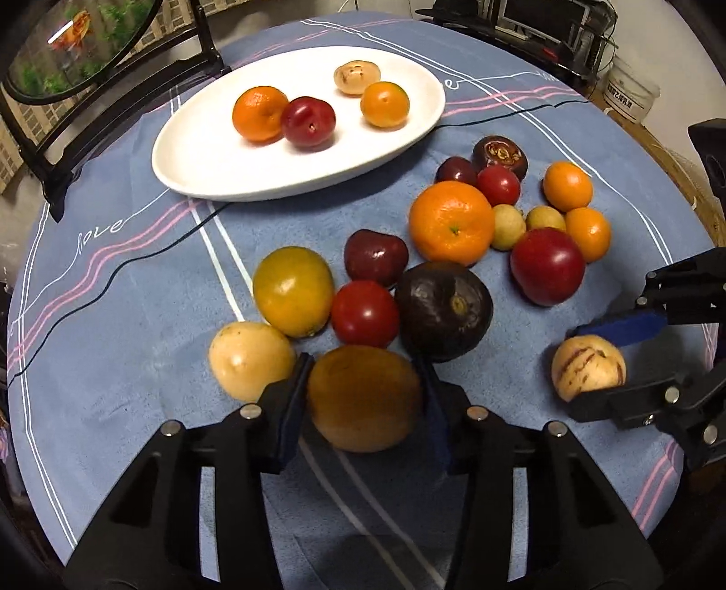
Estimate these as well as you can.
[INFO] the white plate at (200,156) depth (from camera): 18.8 centimeters.
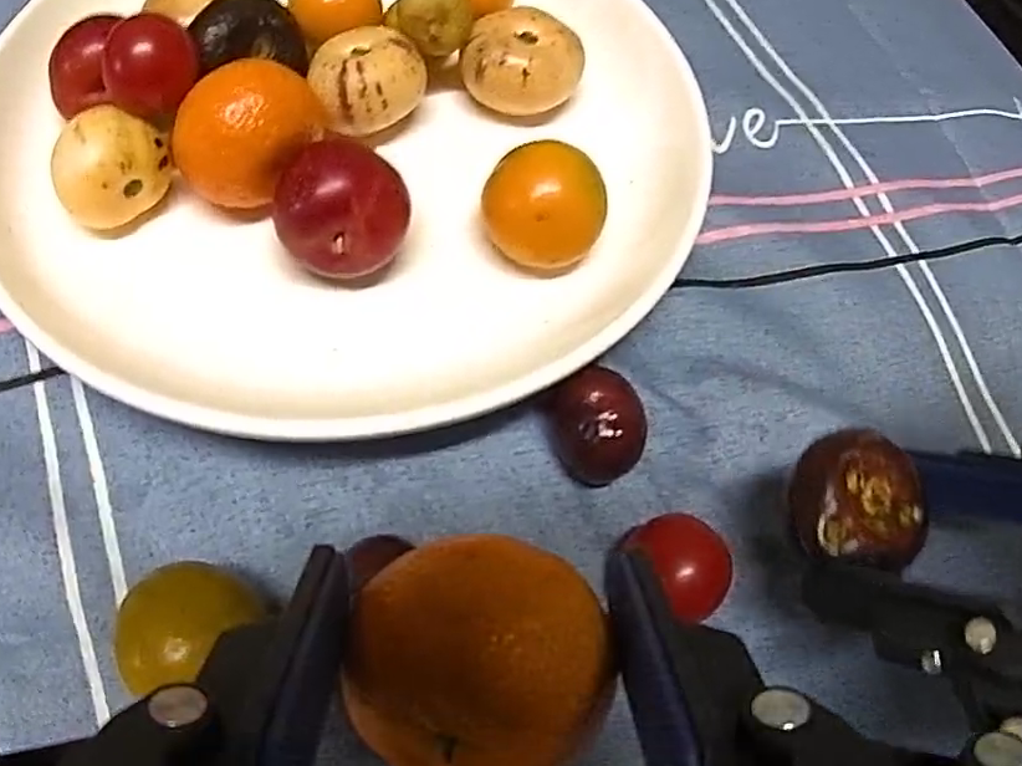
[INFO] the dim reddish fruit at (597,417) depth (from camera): 19.8 centimeters.
